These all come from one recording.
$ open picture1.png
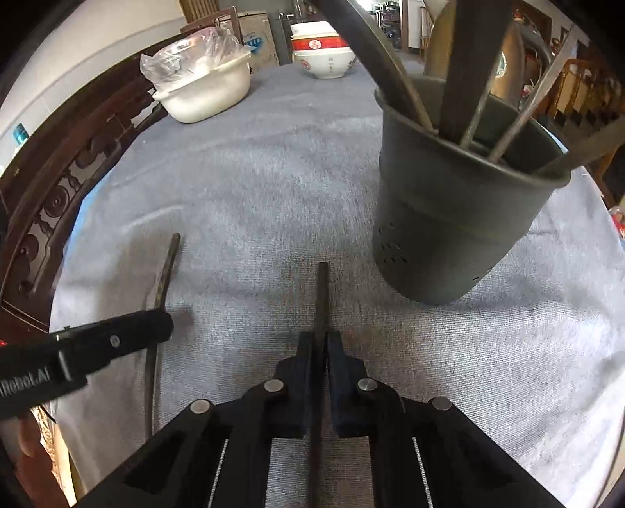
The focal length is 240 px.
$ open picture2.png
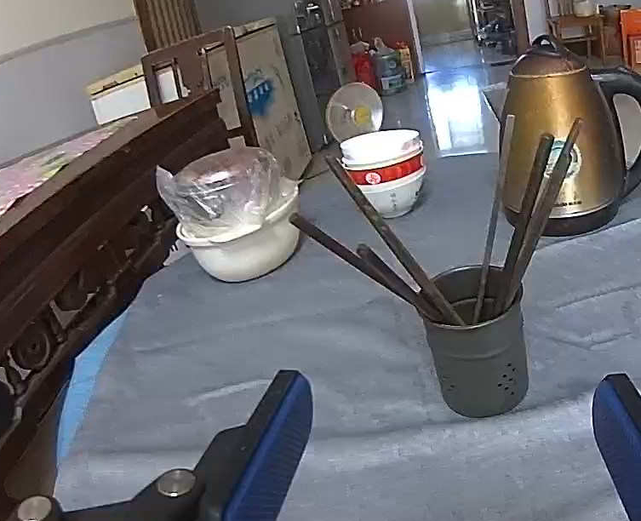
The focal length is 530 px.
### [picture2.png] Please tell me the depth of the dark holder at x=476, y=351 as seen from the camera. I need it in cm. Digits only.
36.5

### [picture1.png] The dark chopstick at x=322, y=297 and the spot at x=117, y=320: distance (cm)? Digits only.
11.4

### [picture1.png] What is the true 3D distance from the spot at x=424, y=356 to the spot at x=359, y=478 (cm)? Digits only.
7.7

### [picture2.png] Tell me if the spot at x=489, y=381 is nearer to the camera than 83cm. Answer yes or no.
yes

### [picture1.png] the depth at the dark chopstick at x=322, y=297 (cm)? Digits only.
13.9

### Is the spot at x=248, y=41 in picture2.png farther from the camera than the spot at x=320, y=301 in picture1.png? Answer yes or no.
yes

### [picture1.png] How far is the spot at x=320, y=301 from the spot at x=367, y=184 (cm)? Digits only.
10.4

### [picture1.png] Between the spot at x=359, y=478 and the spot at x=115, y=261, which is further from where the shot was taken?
spot at x=115, y=261

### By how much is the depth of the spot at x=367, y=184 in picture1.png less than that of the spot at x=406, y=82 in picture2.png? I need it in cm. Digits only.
418.0

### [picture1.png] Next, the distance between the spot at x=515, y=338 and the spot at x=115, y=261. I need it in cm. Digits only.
34.6

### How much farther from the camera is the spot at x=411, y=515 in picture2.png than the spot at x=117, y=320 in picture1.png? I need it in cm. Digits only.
26.0

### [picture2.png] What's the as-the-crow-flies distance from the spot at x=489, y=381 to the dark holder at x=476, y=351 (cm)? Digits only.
3.5

